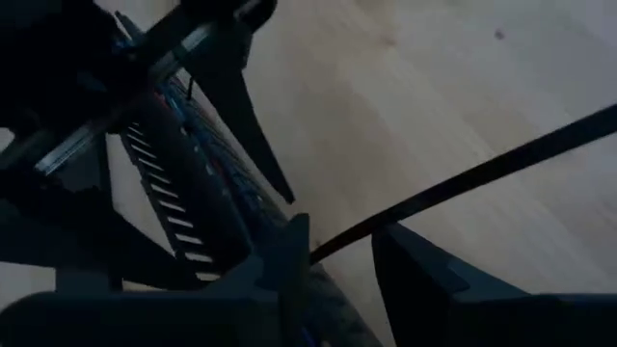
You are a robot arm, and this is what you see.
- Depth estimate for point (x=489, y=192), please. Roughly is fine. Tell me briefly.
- Around 177 millimetres.
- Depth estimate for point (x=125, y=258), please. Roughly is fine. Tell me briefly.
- Around 137 millimetres.
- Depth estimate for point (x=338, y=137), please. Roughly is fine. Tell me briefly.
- Around 219 millimetres.
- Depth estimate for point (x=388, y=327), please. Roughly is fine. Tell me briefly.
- Around 169 millimetres.
